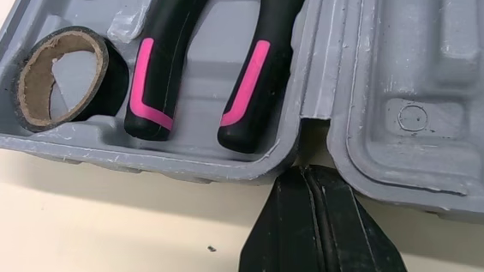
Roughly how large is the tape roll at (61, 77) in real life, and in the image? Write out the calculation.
Actual span ≈ 4.2 cm
Opposite edges: (14, 88), (126, 63)
Apparent span = √((126 − 14)² + (88 − 63)²) = 115 px
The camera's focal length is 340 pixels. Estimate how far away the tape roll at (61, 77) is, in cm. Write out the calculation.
Distance from the camera = focal length × actual span ÷ apparent span = 340 × 4.2 ÷ 115 = 12.4 cm
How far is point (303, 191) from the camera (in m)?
0.082
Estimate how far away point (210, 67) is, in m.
0.113
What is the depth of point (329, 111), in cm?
8.3
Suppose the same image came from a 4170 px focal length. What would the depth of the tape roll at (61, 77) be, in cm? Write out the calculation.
Distance from the camera = focal length × actual span ÷ apparent span = 4170 × 4.2 ÷ 115 = 152.3 cm
